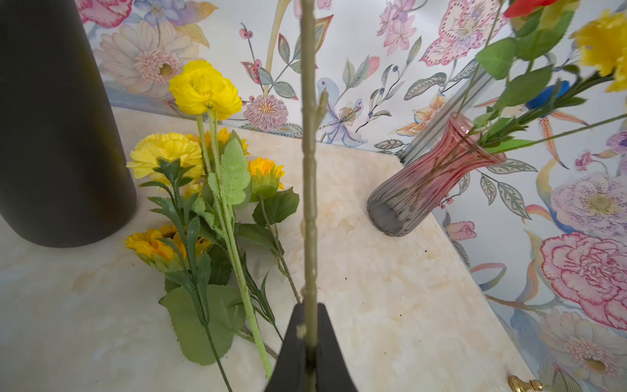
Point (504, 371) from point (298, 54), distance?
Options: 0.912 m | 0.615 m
0.615 m
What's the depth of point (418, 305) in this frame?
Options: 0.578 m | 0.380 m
0.380 m
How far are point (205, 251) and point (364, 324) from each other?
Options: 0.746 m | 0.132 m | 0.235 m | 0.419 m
0.235 m
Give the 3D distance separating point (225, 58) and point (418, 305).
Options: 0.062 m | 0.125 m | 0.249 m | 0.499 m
0.499 m
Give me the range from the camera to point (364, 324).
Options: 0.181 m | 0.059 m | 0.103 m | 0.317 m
0.317 m
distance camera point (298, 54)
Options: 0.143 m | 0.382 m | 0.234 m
0.382 m
